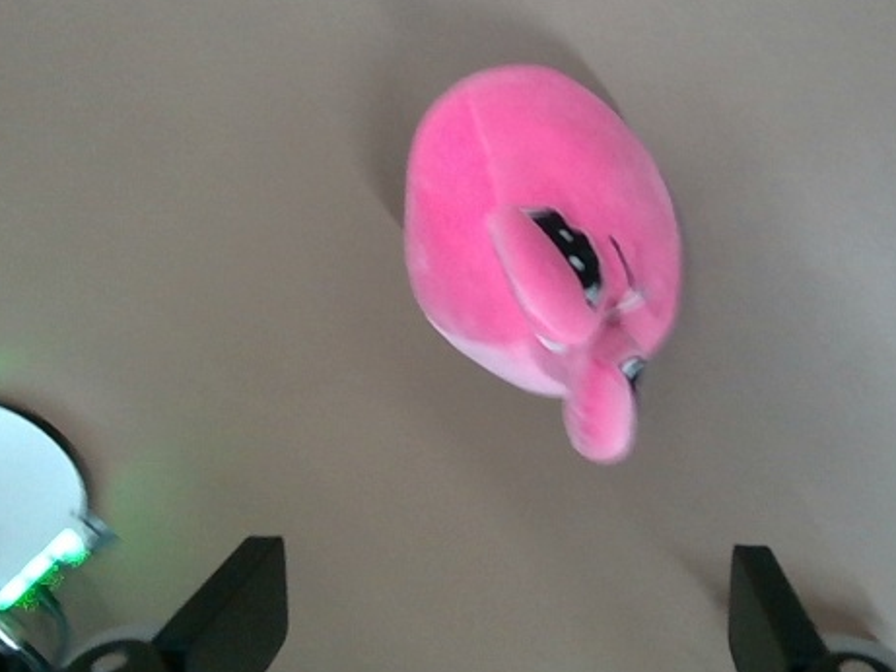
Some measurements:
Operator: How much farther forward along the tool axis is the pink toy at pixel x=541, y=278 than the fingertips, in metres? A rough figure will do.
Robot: 0.14
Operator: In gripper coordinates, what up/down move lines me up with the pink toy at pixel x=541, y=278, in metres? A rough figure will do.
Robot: up: 0.06
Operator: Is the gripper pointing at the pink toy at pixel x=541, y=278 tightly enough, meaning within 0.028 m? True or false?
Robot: false
